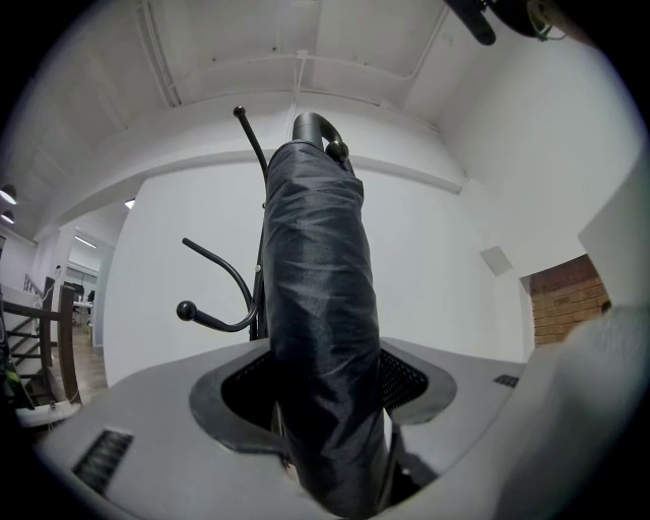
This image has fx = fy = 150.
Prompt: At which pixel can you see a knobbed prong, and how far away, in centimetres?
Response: (208, 320), 14.6cm

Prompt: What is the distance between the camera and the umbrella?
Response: 6.9cm

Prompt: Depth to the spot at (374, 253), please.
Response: 67.3cm

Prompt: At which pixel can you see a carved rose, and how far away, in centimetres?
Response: not in this picture

